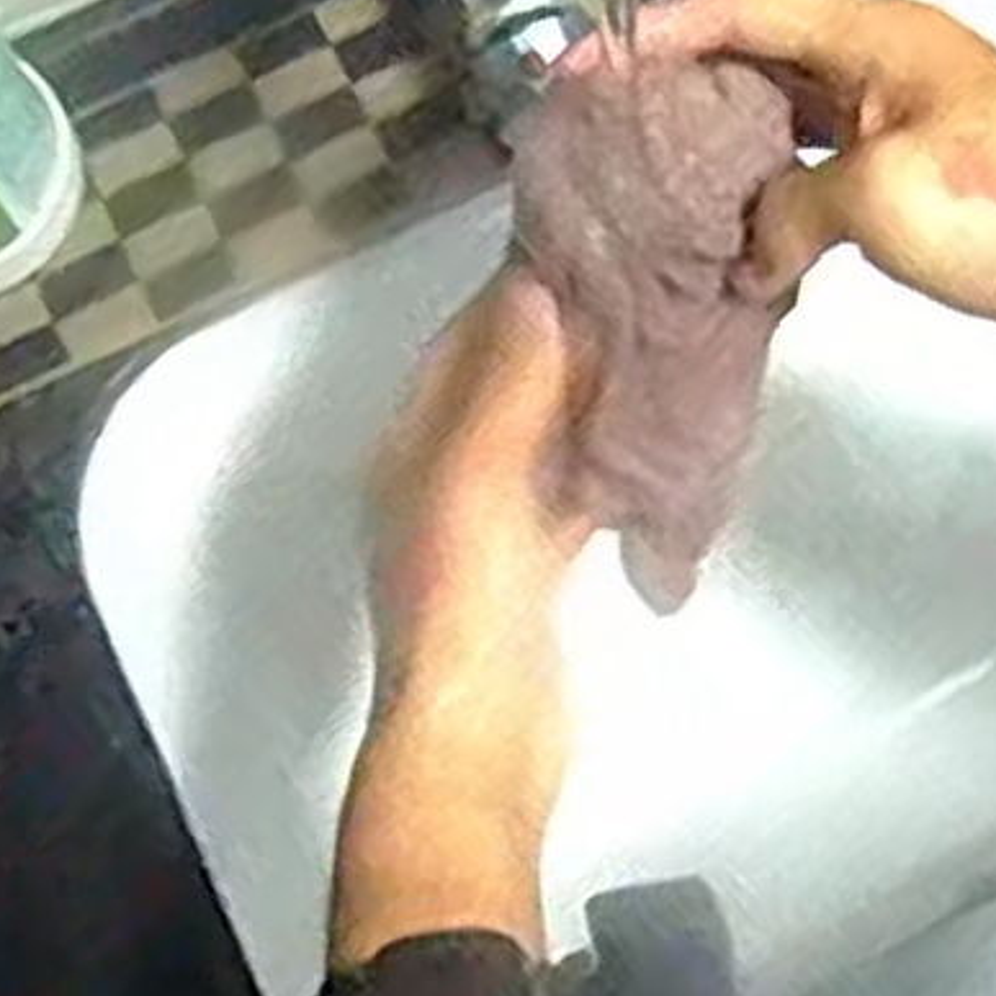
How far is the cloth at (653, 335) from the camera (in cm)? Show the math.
Endpoints: (719, 61), (660, 616)
Actual size ~ 16.0 cm
Size in the image = sqrt((719 - 660)**2 + (616 - 61)**2) = 558 px
Focal length ~ 1900 px
Distance = focal length * actual size / size in the image = 1900 * 16.0 / 558 = 54.5 cm
